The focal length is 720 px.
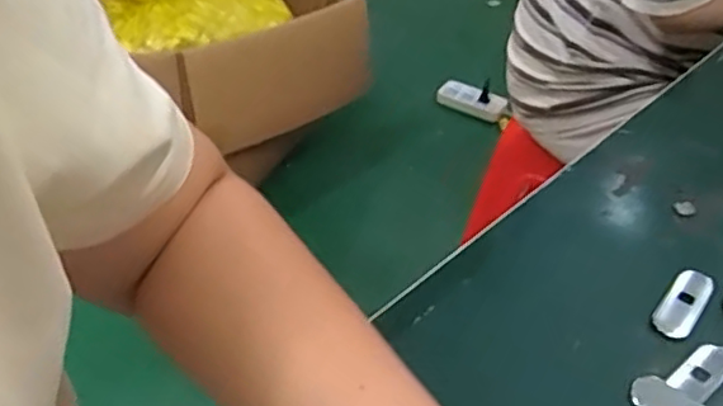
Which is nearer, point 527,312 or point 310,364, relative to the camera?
point 310,364

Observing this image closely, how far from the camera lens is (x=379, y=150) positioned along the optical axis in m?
1.518

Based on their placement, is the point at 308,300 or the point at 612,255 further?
the point at 612,255

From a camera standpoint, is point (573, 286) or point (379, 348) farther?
point (573, 286)

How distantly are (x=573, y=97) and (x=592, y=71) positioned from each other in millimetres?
34

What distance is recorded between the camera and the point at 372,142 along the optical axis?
4.998 ft

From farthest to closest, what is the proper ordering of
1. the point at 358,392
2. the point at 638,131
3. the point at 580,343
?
1. the point at 638,131
2. the point at 580,343
3. the point at 358,392

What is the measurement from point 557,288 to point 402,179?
3.645ft

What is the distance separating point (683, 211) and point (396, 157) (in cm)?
109.3

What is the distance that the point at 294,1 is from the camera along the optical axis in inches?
58.71

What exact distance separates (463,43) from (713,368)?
1543 mm

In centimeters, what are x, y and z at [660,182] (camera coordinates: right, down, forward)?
(18.7, -1.3, 45.9)

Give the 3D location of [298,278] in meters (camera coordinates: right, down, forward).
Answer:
(-0.026, 0.032, 0.302)

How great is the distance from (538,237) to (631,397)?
0.364ft

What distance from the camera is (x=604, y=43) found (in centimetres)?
80.4

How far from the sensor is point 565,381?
13.87 inches

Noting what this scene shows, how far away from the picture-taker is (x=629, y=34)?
780 millimetres

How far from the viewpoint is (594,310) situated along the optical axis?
0.379m

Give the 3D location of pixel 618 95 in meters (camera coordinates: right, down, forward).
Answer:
(0.276, -0.115, 0.789)

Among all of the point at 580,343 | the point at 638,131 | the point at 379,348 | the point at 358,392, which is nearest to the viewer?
the point at 358,392

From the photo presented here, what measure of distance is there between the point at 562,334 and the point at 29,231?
0.263 meters

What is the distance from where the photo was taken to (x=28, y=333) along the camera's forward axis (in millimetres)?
220

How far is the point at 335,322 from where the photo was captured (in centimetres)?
28.1
